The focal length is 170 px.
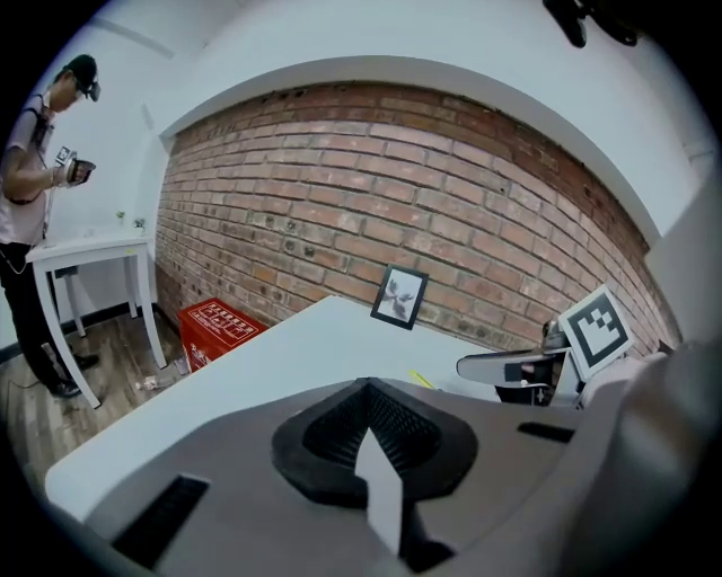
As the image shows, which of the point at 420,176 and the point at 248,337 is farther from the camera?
the point at 248,337

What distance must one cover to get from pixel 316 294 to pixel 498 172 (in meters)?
0.644

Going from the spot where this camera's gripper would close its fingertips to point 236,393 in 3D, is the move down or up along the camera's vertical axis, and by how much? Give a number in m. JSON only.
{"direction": "down", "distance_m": 0.056}

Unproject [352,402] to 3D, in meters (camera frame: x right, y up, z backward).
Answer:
(-0.006, -0.065, -0.088)

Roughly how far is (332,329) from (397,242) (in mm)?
280

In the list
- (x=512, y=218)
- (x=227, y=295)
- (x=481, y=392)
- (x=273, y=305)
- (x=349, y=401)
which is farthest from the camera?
(x=227, y=295)

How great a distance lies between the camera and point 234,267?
584mm

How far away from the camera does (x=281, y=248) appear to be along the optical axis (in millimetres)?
519

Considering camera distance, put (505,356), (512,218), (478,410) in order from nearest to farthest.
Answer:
1. (478,410)
2. (505,356)
3. (512,218)

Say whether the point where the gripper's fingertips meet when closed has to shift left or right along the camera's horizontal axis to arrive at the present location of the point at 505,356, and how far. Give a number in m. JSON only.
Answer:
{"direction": "right", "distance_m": 0.144}

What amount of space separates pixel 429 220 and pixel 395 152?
216 millimetres

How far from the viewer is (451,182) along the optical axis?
1.235ft

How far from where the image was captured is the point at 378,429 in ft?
0.298

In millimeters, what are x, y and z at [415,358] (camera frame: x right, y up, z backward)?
(99, -131, -303)

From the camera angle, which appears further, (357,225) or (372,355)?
(357,225)

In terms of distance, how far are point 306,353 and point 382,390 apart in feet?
0.584

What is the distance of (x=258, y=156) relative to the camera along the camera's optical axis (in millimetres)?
476

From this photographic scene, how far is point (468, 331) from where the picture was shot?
44.1 centimetres

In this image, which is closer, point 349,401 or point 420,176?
point 349,401

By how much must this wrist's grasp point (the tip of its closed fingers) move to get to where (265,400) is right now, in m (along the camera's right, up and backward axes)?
(-0.111, -0.063, -0.036)

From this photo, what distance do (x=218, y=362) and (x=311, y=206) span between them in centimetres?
46.2

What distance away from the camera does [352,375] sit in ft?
0.733

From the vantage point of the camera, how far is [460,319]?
17.32 inches

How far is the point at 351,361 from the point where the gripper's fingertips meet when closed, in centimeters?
15.6

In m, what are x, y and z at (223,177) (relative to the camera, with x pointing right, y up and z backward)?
(-0.598, 0.486, -0.526)

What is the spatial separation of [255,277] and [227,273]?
6.92 inches

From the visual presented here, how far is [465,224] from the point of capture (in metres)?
0.392
